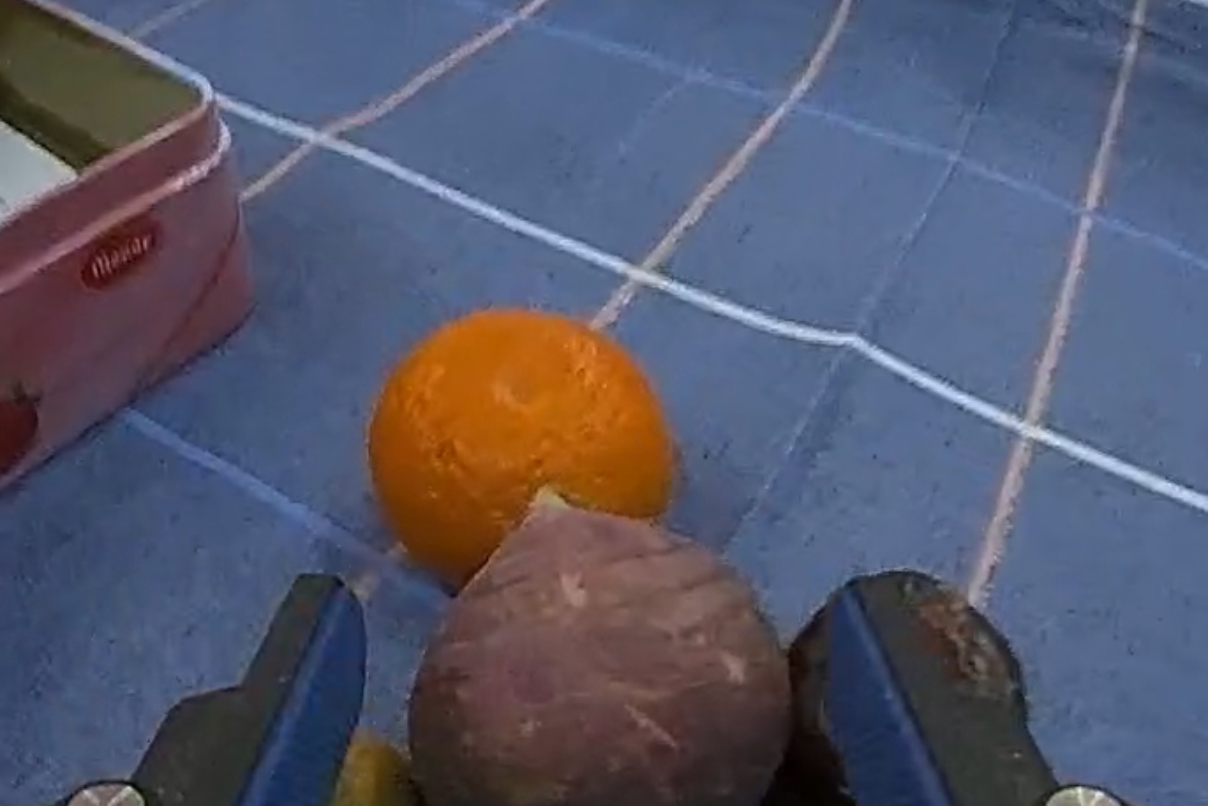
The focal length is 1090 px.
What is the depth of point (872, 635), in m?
0.102
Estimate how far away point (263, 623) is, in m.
0.162
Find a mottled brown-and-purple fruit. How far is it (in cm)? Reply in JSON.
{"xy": [596, 718], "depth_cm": 10.6}
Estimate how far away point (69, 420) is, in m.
0.184
